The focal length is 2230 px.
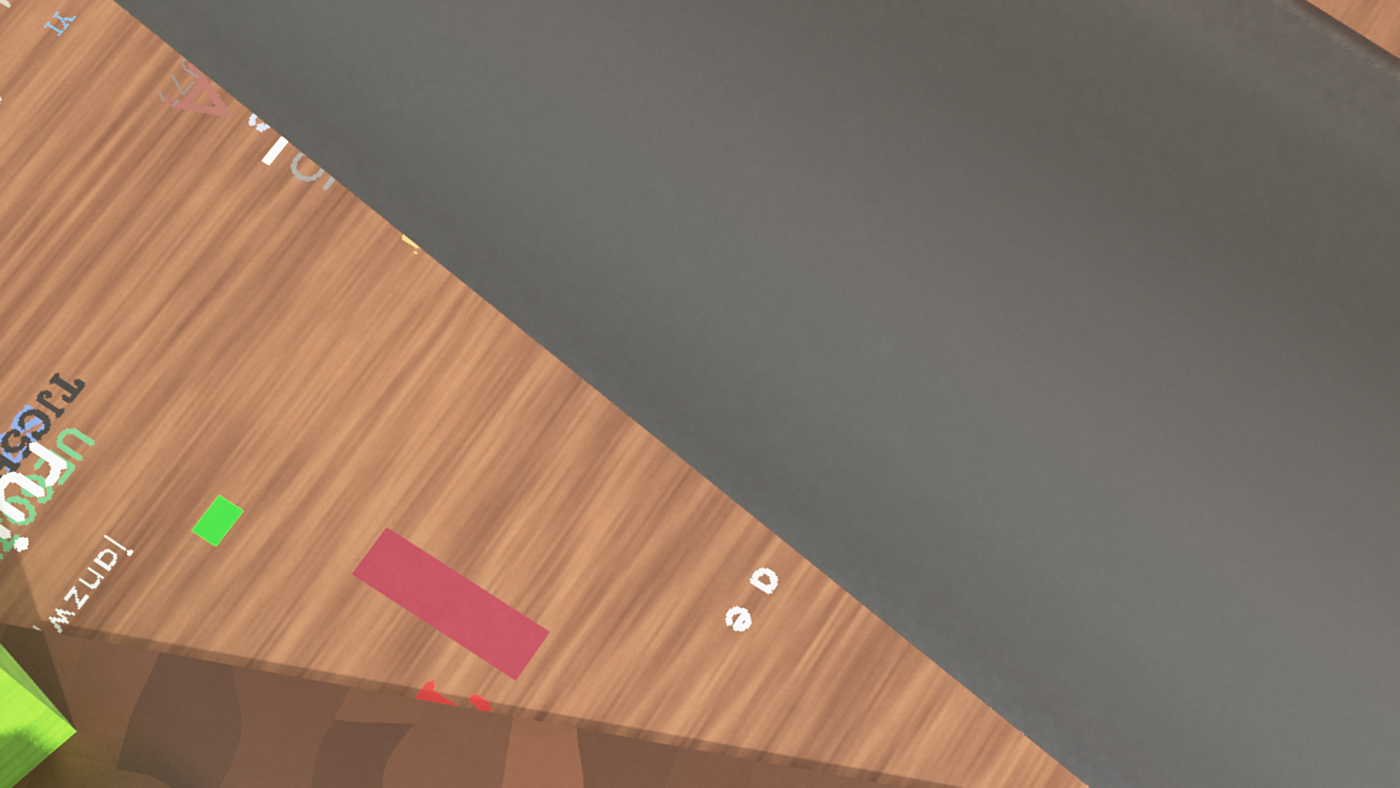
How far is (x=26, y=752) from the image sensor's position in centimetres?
49.3

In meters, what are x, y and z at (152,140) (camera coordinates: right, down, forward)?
(-0.138, -0.064, 0.564)

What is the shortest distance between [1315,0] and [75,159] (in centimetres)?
31.7

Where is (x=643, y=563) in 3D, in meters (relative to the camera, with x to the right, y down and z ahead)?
(-0.013, 0.039, 0.518)

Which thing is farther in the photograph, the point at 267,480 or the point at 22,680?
the point at 267,480

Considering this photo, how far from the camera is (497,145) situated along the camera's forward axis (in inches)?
8.27

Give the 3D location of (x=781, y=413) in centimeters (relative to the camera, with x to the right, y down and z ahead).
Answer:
(0.7, 0.2, 19.9)

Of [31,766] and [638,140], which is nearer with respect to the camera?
[638,140]

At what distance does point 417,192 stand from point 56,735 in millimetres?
314

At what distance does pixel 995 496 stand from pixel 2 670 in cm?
31.9

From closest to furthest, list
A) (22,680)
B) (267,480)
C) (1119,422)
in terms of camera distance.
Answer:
(1119,422) → (22,680) → (267,480)

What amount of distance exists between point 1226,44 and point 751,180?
0.140 feet

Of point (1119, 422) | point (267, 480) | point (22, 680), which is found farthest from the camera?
point (267, 480)

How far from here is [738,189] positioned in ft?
0.64

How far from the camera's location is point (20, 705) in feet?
1.55

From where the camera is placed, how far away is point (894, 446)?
0.633ft

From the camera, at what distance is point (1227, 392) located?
17.8 cm

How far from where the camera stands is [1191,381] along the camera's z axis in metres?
0.18

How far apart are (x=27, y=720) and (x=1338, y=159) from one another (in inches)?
14.51

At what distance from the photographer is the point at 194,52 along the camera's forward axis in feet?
0.79

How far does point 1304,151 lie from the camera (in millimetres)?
184

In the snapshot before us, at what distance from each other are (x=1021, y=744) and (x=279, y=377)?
0.643 ft

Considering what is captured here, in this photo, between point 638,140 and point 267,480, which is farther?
point 267,480
